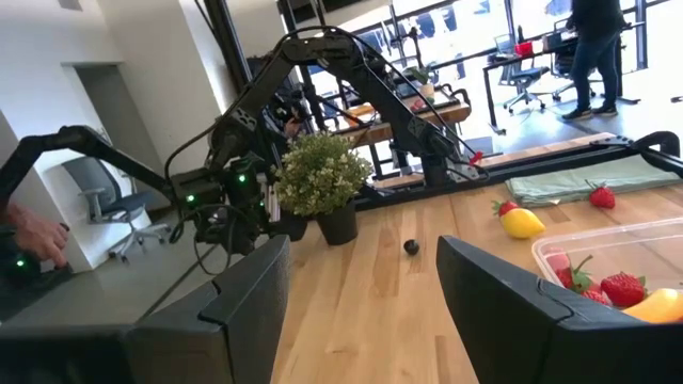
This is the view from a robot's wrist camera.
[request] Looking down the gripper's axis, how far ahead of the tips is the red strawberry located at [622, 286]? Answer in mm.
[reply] The red strawberry located at [622, 286] is 190 millimetres ahead.
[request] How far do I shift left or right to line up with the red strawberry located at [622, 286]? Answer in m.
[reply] It's 0.269 metres to the right.
